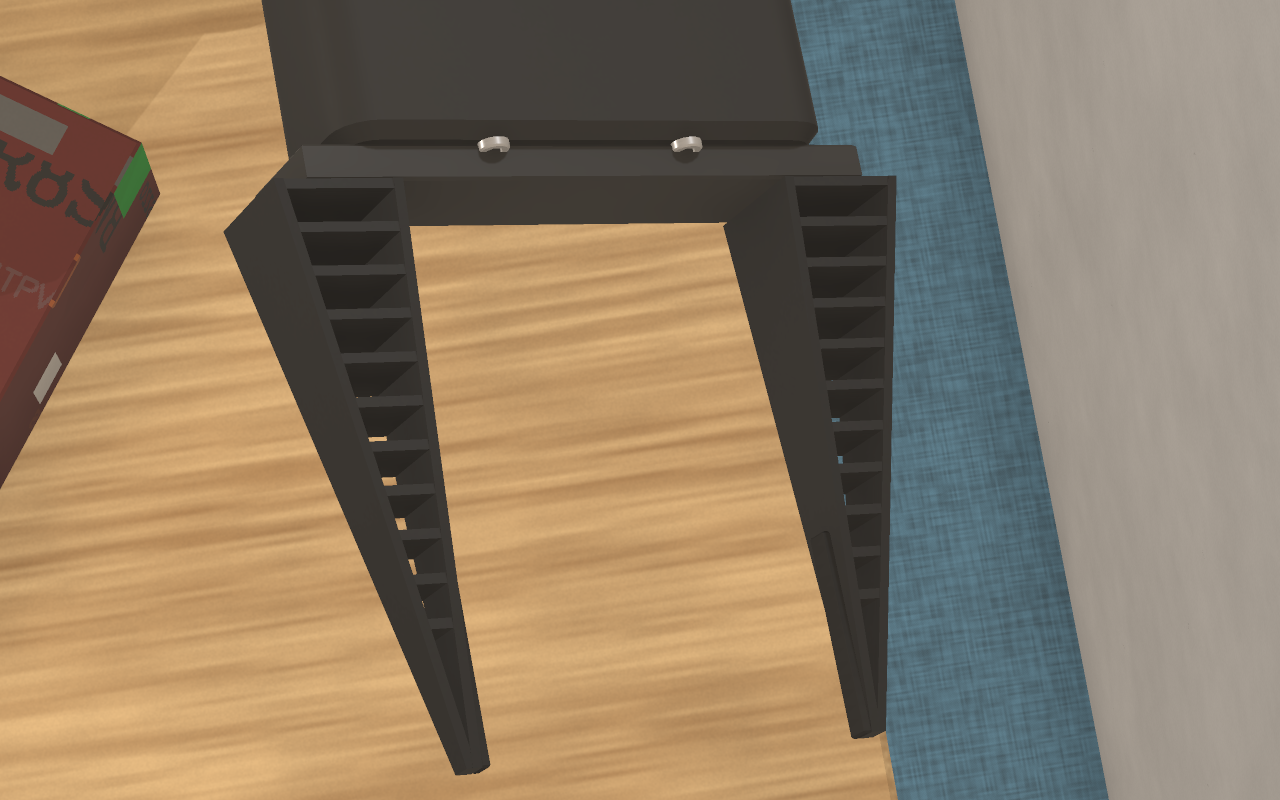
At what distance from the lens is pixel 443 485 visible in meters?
0.53

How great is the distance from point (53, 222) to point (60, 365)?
44 mm

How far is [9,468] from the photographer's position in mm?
891

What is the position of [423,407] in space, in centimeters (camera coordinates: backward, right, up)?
(-53.6, -3.2, -0.1)

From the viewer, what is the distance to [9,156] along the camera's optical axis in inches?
34.21

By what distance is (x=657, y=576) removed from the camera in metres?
0.89

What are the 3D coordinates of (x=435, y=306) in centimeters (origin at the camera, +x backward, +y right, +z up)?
(-90.6, -5.2, 2.4)

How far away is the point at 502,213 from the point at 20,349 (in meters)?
0.32

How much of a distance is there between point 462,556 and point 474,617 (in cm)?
1.6

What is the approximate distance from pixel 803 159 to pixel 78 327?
0.36 metres

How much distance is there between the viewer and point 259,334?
90.4 centimetres

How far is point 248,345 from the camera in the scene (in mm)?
903

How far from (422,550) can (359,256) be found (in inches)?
1.85

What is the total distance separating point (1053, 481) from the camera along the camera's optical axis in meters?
1.54

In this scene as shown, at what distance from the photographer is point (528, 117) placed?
0.55 meters

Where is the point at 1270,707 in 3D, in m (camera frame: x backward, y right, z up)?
(-1.187, 0.208, -0.101)

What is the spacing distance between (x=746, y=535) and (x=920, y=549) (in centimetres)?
66.1

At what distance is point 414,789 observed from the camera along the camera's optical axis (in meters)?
0.88
